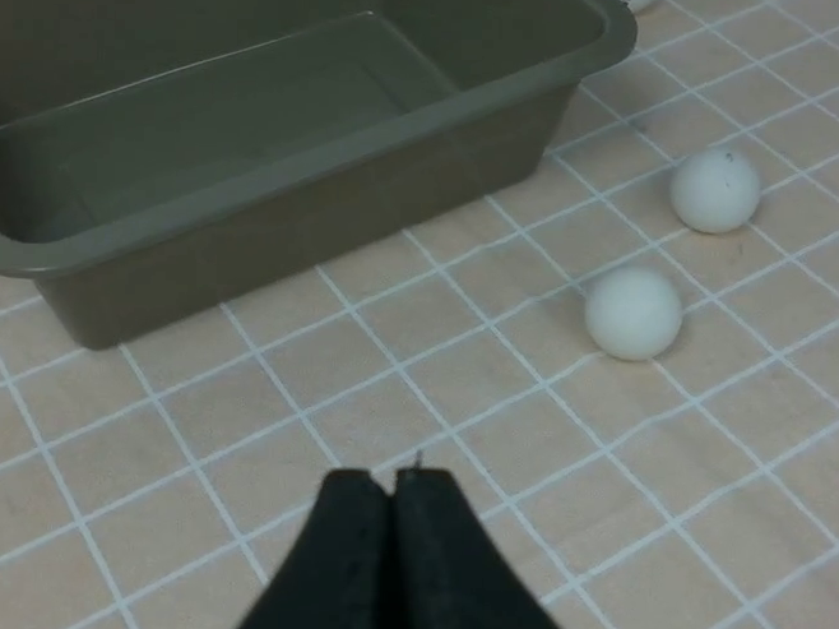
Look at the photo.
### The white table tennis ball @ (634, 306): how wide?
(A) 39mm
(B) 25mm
A

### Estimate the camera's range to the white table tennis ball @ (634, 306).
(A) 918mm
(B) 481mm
B

